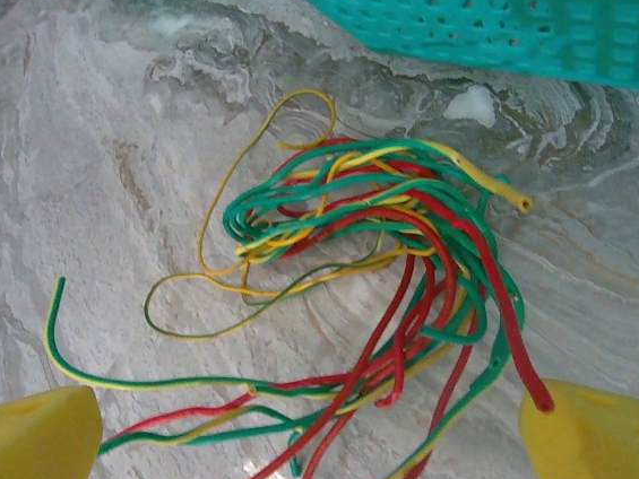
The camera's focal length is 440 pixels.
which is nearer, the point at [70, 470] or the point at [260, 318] The point at [70, 470].
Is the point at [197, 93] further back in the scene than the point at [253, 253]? Yes.
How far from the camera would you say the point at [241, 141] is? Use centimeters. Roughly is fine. About 24 centimeters.
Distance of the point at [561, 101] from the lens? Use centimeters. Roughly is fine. About 17 centimeters.
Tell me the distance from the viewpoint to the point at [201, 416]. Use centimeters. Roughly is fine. About 20 centimeters.
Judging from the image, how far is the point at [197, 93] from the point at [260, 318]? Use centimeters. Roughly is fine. About 15 centimeters.
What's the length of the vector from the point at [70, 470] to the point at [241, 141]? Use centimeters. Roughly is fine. About 19 centimeters.
